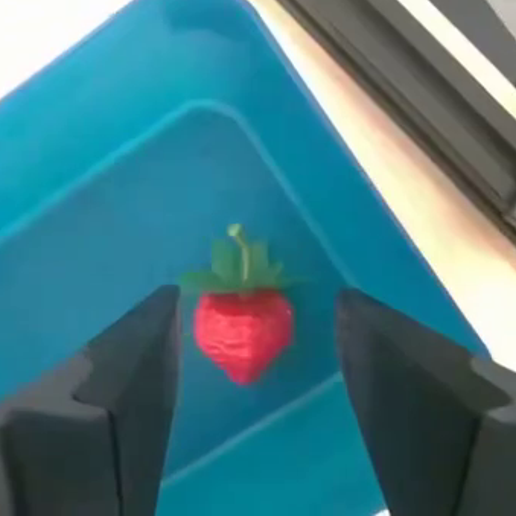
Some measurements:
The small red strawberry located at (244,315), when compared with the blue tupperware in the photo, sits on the right.
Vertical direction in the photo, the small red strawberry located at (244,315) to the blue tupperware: up.
